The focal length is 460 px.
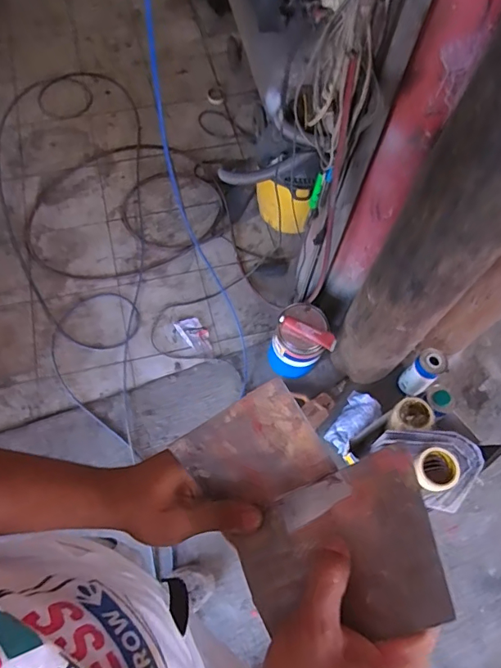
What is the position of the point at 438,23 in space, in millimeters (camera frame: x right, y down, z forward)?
(315, -522, 795)

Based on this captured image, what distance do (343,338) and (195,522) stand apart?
3.879 ft

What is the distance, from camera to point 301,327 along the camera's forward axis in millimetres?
1427

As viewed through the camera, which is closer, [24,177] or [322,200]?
[322,200]

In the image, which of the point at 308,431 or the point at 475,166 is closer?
the point at 308,431

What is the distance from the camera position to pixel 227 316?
1.68 meters

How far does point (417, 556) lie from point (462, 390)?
1.53m

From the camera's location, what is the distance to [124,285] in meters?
1.75

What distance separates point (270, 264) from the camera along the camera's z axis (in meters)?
1.80

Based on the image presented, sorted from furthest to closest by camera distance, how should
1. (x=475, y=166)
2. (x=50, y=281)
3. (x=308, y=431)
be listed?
(x=50, y=281)
(x=475, y=166)
(x=308, y=431)

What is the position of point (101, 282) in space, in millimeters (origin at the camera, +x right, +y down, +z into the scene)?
(-570, -194, 1748)

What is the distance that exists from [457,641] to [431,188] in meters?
1.21

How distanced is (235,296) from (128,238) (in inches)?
19.54

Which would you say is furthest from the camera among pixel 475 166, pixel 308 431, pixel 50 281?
pixel 50 281

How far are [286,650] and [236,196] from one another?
1858 millimetres

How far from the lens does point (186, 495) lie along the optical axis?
0.33 metres

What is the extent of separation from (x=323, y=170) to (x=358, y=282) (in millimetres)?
431

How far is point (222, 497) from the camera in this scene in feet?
1.10

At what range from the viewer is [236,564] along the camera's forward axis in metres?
1.31

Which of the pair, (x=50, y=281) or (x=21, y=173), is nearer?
(x=50, y=281)

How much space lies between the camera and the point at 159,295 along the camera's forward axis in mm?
1727

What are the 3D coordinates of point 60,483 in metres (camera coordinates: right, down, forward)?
(-0.143, 0.112, 0.339)

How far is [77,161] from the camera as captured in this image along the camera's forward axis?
2106 millimetres
